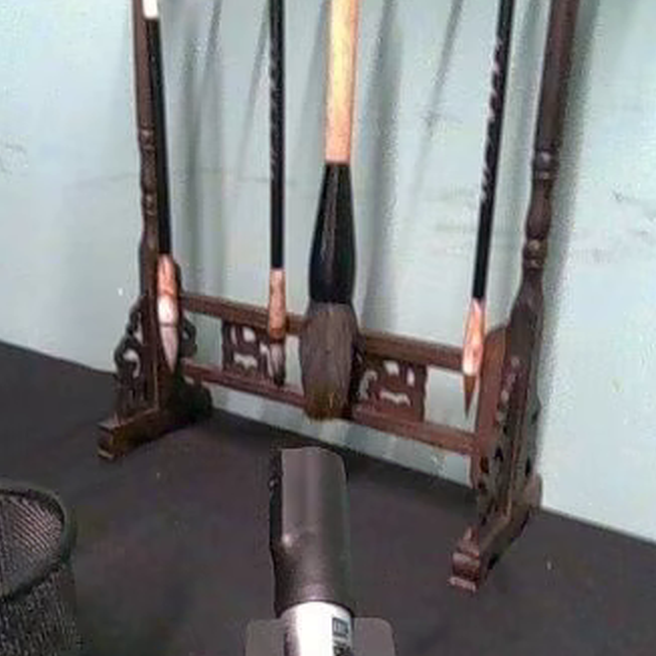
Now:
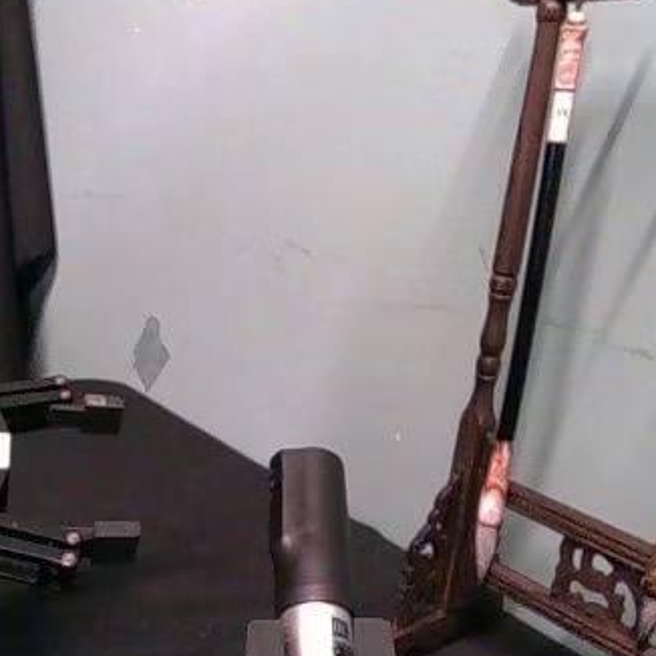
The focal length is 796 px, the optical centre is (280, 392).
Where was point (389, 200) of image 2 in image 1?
[76, 92]
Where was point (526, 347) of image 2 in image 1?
[165, 178]
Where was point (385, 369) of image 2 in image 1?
[100, 237]
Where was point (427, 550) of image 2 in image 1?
[131, 355]
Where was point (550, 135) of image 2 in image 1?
[146, 13]
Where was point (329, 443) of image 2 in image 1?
[71, 312]
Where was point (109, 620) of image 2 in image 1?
out of view
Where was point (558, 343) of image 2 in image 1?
[212, 185]
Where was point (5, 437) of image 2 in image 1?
out of view
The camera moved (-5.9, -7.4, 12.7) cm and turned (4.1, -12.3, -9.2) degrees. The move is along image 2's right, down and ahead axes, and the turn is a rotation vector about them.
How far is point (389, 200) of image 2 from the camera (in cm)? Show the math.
Same point in image 1: (76, 92)
Lens distortion: small
With the camera's turn undone = (76, 92) rotated by (-4.1, 12.3, 9.2) degrees = (296, 148)
Disparity in x = 296 - 389 = -93 px
Pixels from centre = 296 - 280 = 16 px
Depth = (focal length * move right - pixels from centre * move ahead) / disparity = (796 * (-5.9) - 16 * 12.7) / (-93) = (-4696.4 - 203.2) / (-93) = -4899.6 / (-93) = 52.7 cm
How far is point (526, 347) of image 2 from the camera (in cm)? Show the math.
Same point in image 1: (165, 178)
Lens distortion: small
With the camera's turn undone = (165, 178) rotated by (-4.1, 12.3, 9.2) degrees = (367, 237)
Disparity in x = 367 - 526 = -159 px
Pixels from centre = 367 - 280 = 87 px
Depth = (focal length * move right - pixels from centre * move ahead) / disparity = (796 * (-5.9) - 87 * 12.7) / (-159) = (-4696.4 - 1104.9) / (-159) = -5801.3 / (-159) = 36.5 cm
